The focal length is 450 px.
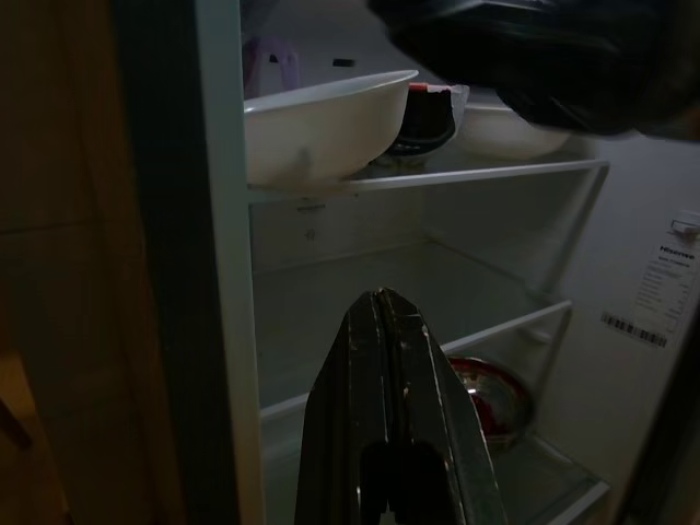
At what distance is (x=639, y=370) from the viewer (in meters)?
0.493

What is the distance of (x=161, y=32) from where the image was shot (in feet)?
0.458

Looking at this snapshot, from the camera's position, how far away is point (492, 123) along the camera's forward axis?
0.437 metres

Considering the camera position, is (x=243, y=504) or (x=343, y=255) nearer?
(x=243, y=504)

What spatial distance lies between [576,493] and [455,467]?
60.4 centimetres

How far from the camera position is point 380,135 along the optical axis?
288mm

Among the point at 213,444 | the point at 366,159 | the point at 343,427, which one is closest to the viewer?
the point at 343,427

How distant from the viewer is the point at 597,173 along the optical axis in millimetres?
499

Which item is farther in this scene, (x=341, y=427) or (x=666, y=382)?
(x=666, y=382)

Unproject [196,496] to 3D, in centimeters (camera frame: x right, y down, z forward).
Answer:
(-7.2, 10.8, 19.8)

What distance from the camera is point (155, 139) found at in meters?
0.148

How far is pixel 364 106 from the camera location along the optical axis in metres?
0.266

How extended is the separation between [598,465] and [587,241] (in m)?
0.282

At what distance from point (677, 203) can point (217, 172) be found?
46.9cm

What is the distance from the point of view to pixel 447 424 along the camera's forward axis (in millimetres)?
68

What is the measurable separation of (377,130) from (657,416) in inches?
17.98

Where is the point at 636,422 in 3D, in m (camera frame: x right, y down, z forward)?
(0.321, 0.190, 0.505)

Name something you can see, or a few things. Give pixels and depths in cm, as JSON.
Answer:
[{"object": "fridge sticker", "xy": [669, 287], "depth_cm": 45.9}]
